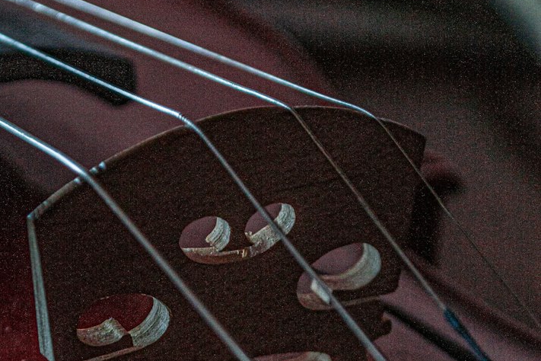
What's the z-distance of the violin bridge at 217,261 from the camera?
A: 158 mm
B: 282 mm
C: 88 mm
Answer: A
I'm checking: pixel 176,164 further than 200 mm from the camera?
A: Yes
B: No
Answer: B
What depth would a depth sensor at the camera report for pixel 345,122?
A: 315 mm
B: 156 mm
Answer: B
So how far away from us is pixel 0,233 in this picture?
A: 106 mm
B: 395 mm
C: 205 mm
D: 761 mm
Answer: C
